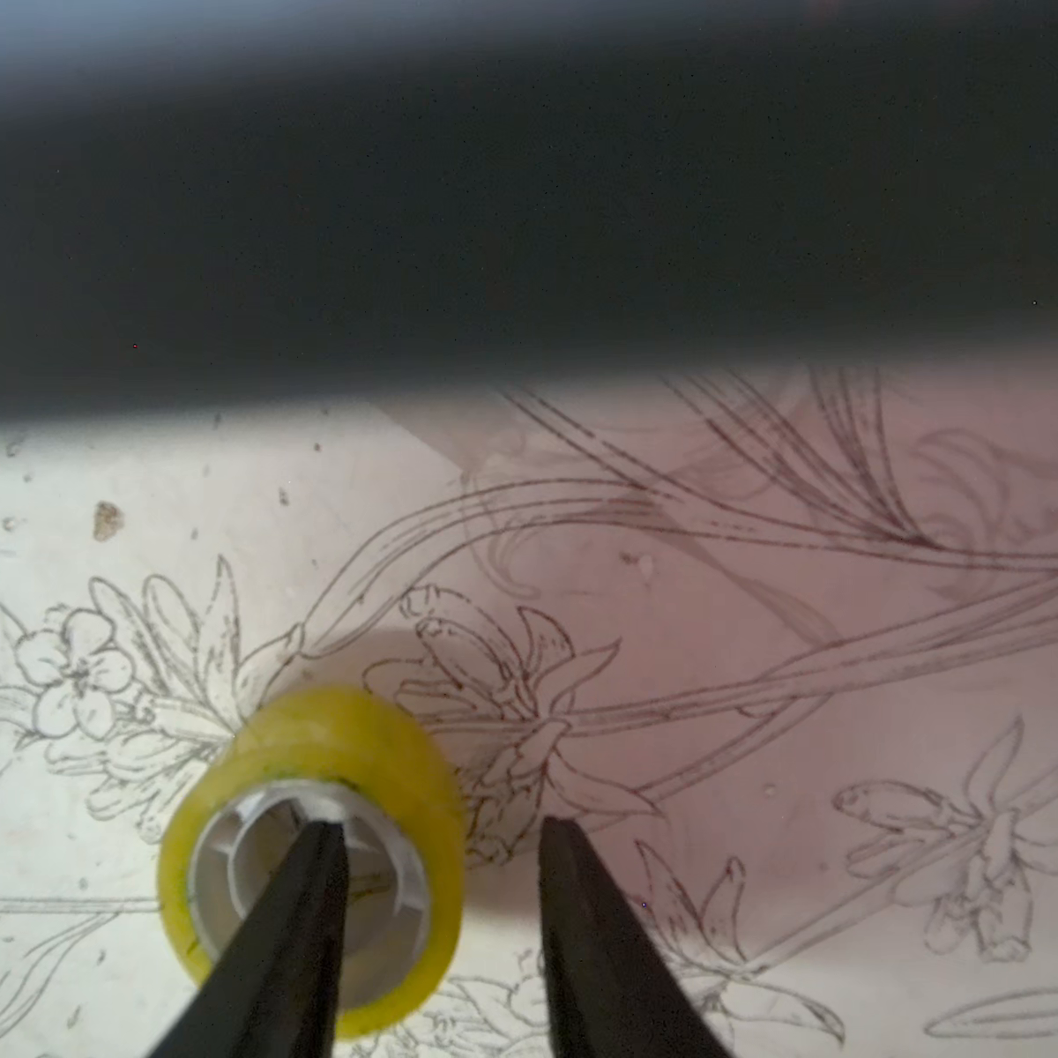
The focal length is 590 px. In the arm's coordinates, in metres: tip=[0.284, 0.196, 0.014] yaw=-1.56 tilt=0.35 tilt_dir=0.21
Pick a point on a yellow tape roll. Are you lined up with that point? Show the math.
Yellow tape roll: at (345, 733)
Going straight down, the gripper lands at: (447, 859)
Gap right in the picture ≈ -0.015 m
Gap up in the picture ≈ 0.020 m
Picture right, in the arm's axes = (cos(yaw), sin(yaw)) = (cos(-1.56), sin(-1.56)) = (0.011, -1.000)
Picture up, in the arm's axes = (-sin(yaw), cos(yaw)) = (1.000, 0.011)
Move = gap right · picture right + gap up · picture up = -0.015 · (0.011, -1.000) + 0.020 · (1.000, 0.011) = (0.020, 0.015) m
New position = tip + move = (0.284, 0.196) + (0.020, 0.015) = (0.304, 0.211) m
Distance to move = √(0.020² + 0.015²) = 0.025 m
Lined up (within 0.02 m)? 0.025 ≥ 0.02, so no
